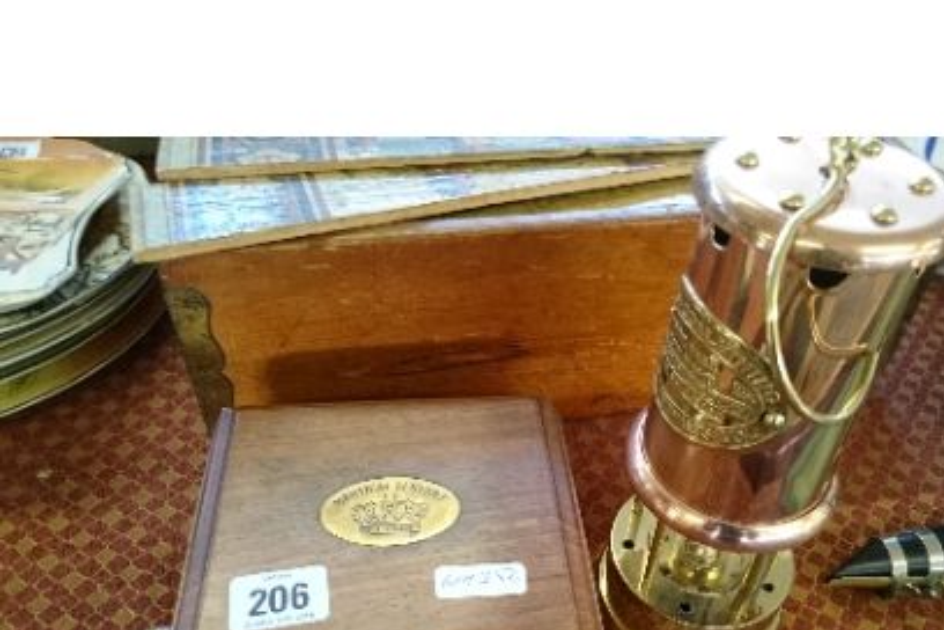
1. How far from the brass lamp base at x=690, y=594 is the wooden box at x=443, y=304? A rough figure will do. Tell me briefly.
Approximately 7 inches.
